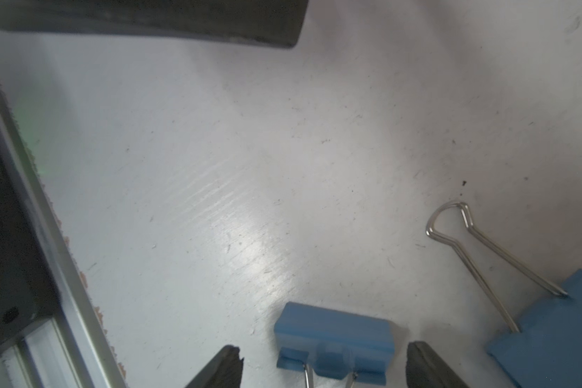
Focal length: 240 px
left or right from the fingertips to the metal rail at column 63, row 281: left
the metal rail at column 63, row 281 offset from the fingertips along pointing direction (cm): 3.9
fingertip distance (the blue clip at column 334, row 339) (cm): 0.8
